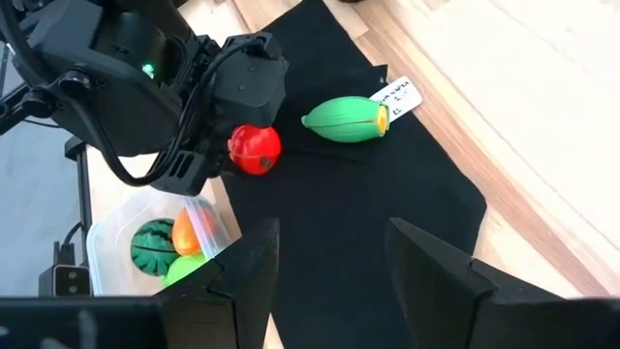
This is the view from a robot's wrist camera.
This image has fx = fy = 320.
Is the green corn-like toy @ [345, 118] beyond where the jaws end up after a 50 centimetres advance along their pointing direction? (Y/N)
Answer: N.
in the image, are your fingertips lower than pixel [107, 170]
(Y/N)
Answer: Y.
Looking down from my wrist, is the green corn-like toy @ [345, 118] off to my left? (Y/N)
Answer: N.
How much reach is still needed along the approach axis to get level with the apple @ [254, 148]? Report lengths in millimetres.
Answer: Approximately 232 millimetres.
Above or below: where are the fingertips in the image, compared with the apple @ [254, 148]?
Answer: Below.
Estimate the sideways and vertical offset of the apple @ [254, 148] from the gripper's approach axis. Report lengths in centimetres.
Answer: 6.6 centimetres to the left, 3.5 centimetres down.
